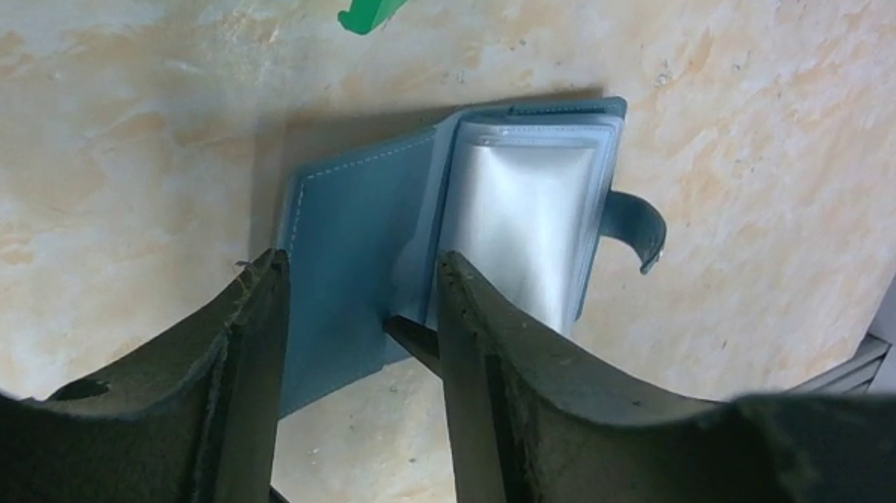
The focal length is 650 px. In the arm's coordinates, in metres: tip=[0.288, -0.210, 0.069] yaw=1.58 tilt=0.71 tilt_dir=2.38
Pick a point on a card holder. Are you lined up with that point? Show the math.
Card holder: at (351, 220)
Spot straight below the gripper: (262, 185)
Error right in the image ≈ 0.030 m
Error up in the image ≈ -0.018 m
Image right, in the arm's axes = (cos(yaw), sin(yaw)) = (cos(1.58), sin(1.58)) = (-0.009, 1.000)
Image up, in the arm's axes = (-sin(yaw), cos(yaw)) = (-1.000, -0.009)
Move = error right × image right + error up × image up = 0.030 × (-0.009, 1.000) + (-0.018) × (-1.000, -0.009) = (0.018, 0.030) m
Goal = tip + move = (0.288, -0.210) + (0.018, 0.030) = (0.306, -0.180) m
Length of the move = √(0.018² + 0.030²) = 0.035 m
Lined up (within 0.02 m)? 0.035 ≥ 0.02, so no
